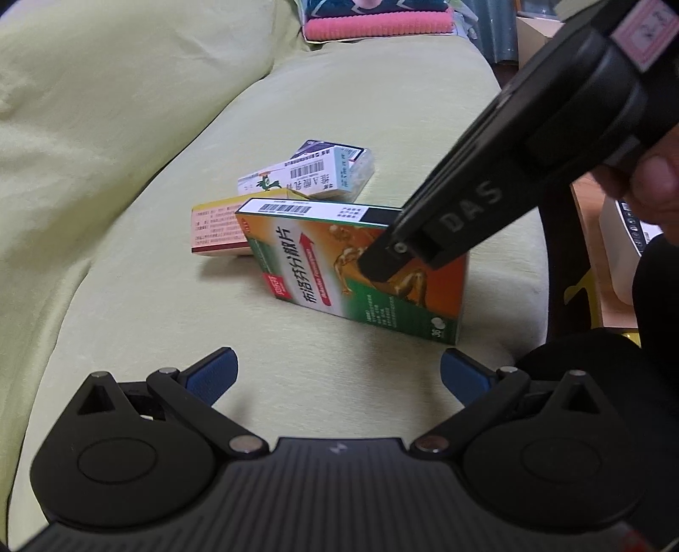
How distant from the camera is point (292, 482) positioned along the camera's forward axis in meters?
0.05

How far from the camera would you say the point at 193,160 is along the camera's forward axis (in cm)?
48.6

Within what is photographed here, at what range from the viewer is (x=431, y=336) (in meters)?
0.19

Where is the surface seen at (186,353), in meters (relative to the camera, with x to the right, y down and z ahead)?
(-0.123, 0.064, 0.228)

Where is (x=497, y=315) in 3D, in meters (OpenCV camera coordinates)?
(0.107, 0.029, 0.196)

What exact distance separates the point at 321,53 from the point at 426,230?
92.9cm

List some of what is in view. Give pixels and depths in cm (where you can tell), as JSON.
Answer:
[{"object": "pink folded cloth", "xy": [377, 25], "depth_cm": 78.4}, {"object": "sofa backrest", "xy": [85, 106]}]

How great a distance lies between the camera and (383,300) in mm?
185

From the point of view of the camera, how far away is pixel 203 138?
0.54 metres

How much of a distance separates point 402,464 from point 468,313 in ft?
0.55

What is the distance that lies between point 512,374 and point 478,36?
2042mm

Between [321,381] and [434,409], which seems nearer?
[434,409]

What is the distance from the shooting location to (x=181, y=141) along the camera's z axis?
537 millimetres

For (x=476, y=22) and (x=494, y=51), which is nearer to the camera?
(x=476, y=22)

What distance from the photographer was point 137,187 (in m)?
0.48

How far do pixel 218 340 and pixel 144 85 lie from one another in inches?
19.84

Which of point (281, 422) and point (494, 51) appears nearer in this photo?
point (281, 422)

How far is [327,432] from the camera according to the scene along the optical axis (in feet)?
0.55
